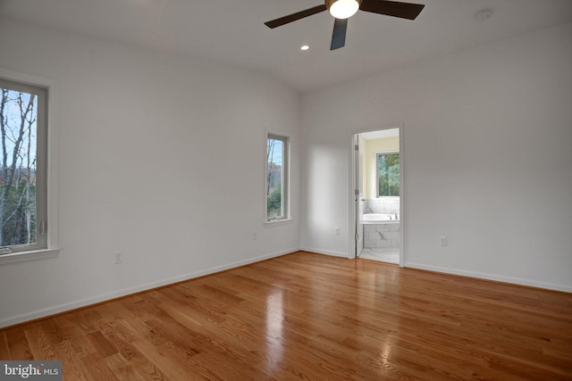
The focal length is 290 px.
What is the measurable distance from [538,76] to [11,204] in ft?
18.1

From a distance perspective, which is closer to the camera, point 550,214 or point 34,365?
point 34,365

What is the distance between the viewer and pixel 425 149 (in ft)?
13.3

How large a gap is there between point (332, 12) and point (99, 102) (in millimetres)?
2453

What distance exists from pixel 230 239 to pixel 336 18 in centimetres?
306

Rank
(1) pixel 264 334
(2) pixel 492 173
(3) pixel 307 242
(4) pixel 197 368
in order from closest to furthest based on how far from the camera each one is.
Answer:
(4) pixel 197 368, (1) pixel 264 334, (2) pixel 492 173, (3) pixel 307 242

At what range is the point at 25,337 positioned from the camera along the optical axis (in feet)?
7.52

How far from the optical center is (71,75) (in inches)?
111

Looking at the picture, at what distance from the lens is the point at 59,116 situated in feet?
8.97

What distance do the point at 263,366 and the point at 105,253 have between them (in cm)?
212

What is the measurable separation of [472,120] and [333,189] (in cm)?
219

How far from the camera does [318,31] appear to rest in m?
3.20

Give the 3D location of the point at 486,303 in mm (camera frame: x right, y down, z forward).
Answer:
(1991, 1127, 2896)

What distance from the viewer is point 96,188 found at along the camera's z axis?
2965 millimetres

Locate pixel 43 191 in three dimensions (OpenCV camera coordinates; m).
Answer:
(-2.27, 0.01, 2.72)

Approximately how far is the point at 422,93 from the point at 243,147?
8.67 ft

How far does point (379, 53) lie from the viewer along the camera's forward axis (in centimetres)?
377

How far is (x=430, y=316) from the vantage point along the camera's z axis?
8.59 ft

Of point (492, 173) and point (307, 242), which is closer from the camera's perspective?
point (492, 173)

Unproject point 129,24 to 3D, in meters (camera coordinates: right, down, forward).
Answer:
(-1.54, -1.63, 2.86)

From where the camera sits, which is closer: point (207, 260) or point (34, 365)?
point (34, 365)

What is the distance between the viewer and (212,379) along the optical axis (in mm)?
1782

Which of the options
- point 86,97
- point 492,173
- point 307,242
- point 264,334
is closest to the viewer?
point 264,334
